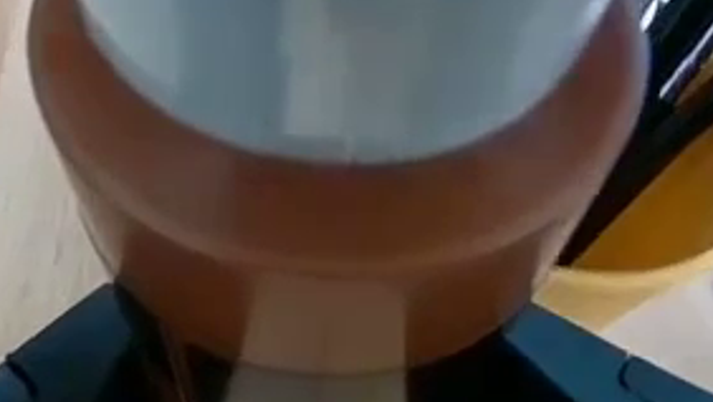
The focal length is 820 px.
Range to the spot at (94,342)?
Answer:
76 millimeters
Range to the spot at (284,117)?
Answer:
53 millimeters
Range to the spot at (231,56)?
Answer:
50 millimeters
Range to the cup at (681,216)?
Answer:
159 millimeters
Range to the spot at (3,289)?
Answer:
211 millimeters
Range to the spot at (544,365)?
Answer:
80 millimeters
